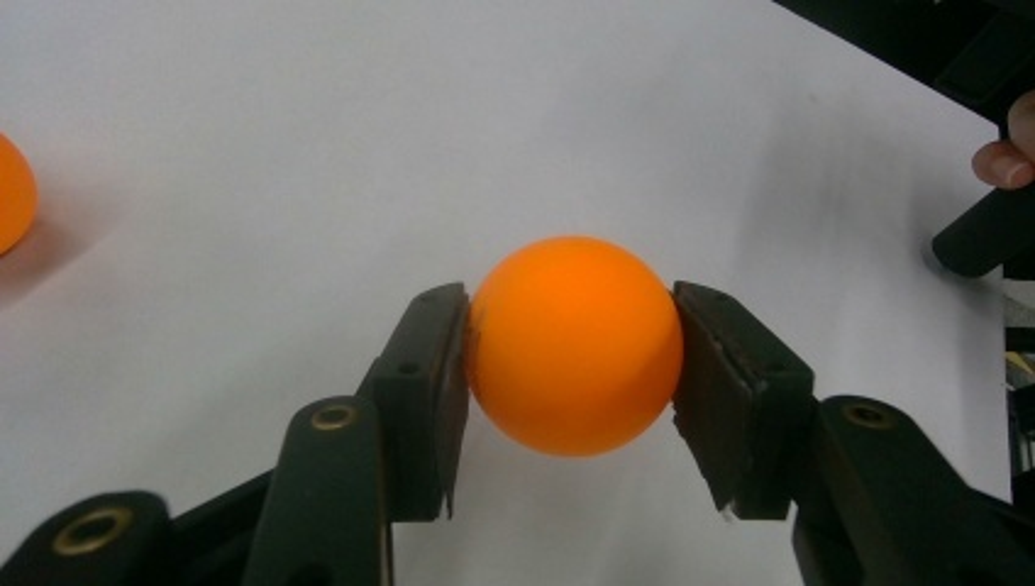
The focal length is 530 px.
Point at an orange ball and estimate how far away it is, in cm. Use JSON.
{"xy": [577, 335], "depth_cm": 7.3}
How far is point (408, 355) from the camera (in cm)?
6.9
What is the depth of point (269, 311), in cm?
14.5
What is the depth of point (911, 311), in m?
0.219
